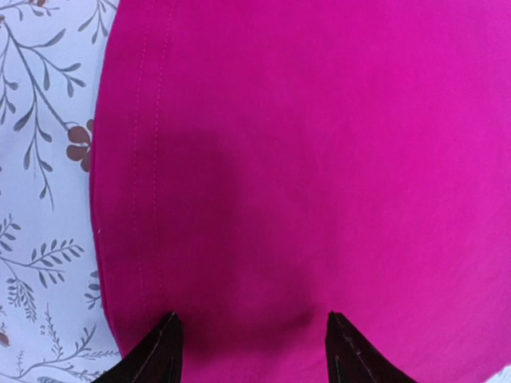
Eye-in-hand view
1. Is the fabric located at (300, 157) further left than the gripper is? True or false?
false
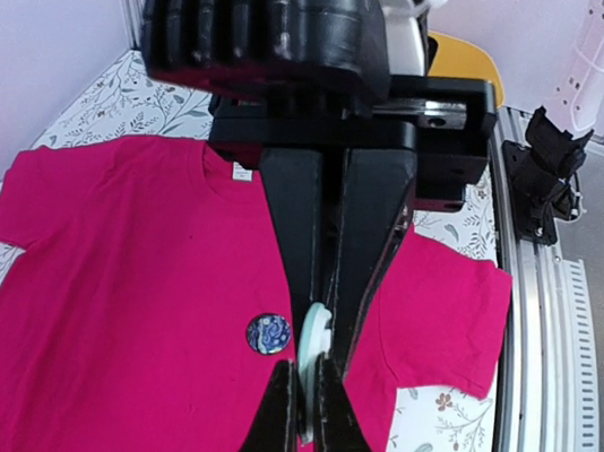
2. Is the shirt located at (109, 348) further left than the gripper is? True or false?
true
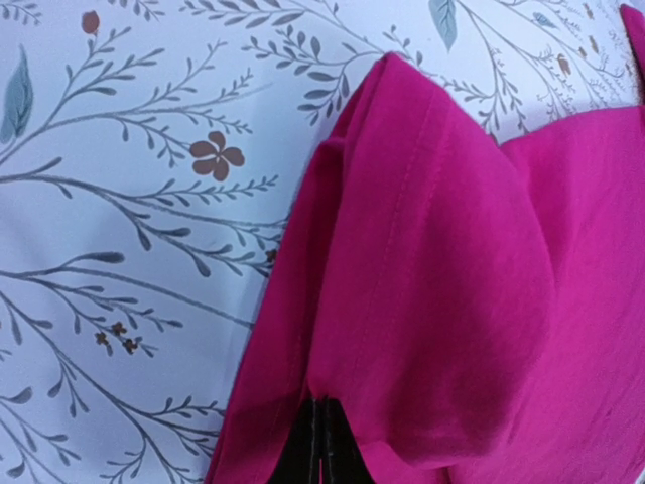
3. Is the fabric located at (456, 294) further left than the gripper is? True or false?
false
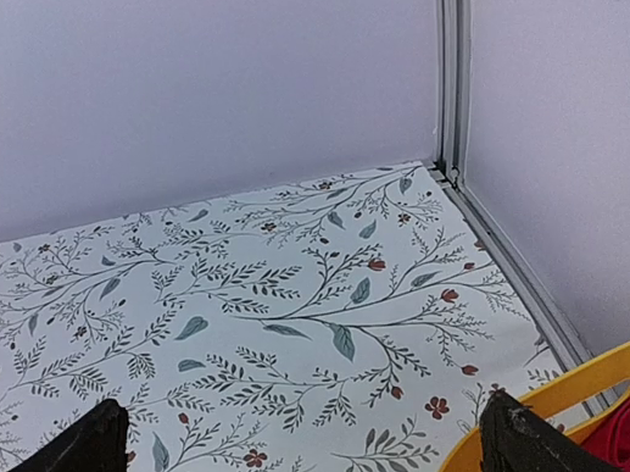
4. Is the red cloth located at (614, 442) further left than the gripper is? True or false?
false
